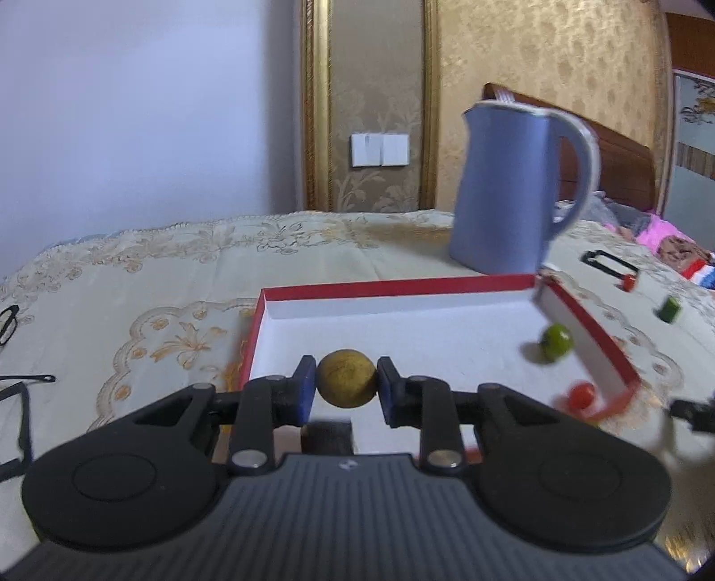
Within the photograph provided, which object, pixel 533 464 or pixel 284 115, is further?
pixel 284 115

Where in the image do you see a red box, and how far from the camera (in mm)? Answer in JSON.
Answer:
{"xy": [402, 285], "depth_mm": 324}

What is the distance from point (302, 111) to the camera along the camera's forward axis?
0.73 metres

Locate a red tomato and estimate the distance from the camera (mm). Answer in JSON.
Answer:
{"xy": [581, 396], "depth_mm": 197}

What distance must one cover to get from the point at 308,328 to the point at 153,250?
0.33 m

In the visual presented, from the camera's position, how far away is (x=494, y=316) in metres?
0.32

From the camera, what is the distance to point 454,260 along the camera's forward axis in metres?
0.45

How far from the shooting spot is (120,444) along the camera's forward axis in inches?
2.16

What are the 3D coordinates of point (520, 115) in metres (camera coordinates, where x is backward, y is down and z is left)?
(-0.324, -0.202, -0.207)

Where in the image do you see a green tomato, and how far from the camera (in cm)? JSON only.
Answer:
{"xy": [557, 343], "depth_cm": 24.8}

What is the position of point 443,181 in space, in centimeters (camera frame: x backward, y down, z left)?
(-101.3, -33.0, -30.9)

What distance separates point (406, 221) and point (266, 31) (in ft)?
2.10

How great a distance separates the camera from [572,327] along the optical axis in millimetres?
284

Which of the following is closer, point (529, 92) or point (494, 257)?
point (494, 257)

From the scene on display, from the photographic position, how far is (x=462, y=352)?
0.910 feet

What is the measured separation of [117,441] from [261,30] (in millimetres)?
942

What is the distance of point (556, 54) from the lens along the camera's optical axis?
949 millimetres

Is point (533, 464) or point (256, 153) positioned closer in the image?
point (533, 464)

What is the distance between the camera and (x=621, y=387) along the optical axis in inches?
8.03

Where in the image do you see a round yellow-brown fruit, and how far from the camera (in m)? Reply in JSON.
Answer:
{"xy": [346, 379], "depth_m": 0.133}

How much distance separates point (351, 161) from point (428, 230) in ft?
1.27
